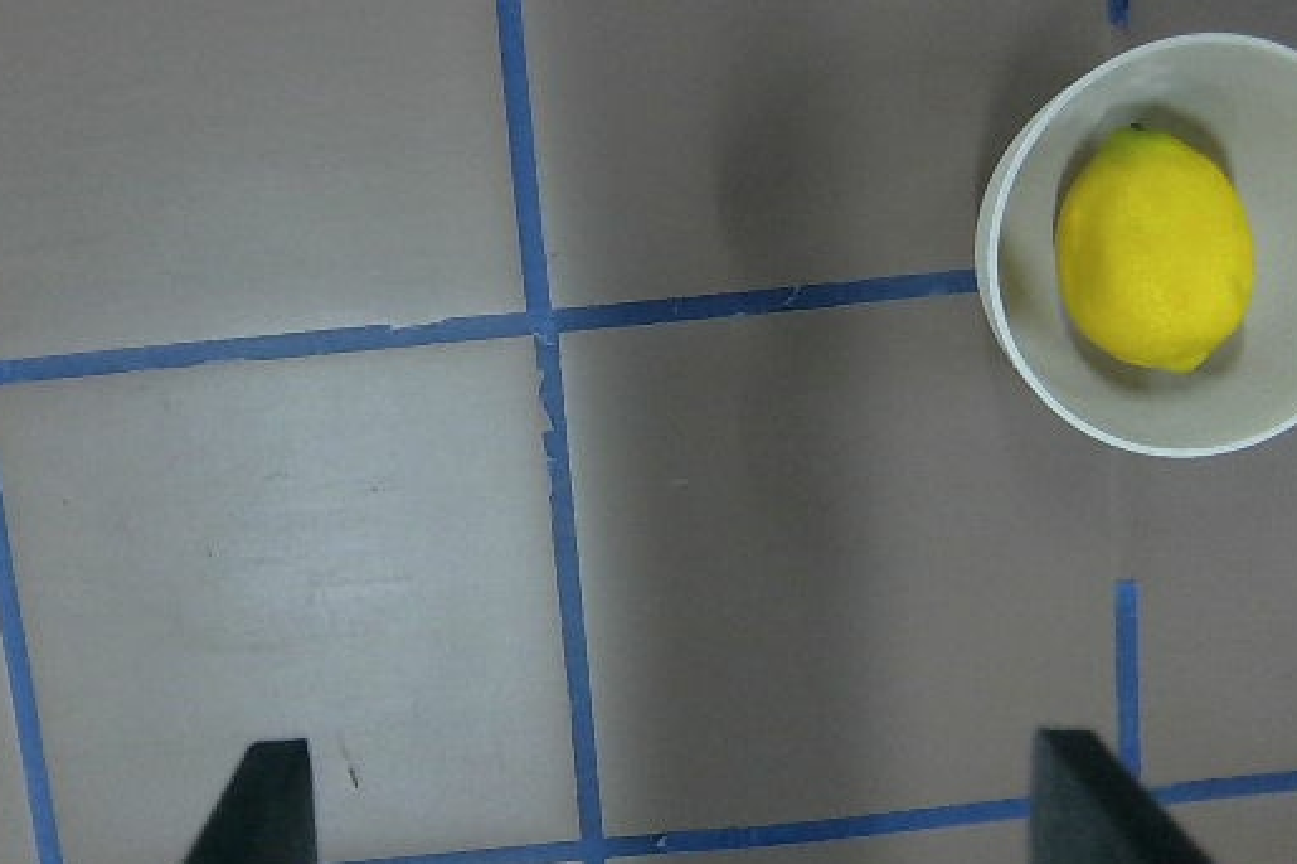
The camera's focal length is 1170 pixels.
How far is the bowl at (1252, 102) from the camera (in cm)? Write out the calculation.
Real size ≈ 14.9 cm
Opposite edges: (1173, 39), (1173, 457)
Apparent size = 457 - 39 = 418 px
Depth = focal length × real size / apparent size = 1170 × 14.9 / 418 = 41.7 cm
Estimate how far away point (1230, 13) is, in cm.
46.9
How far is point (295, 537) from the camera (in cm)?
49.7
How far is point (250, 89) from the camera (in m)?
0.468
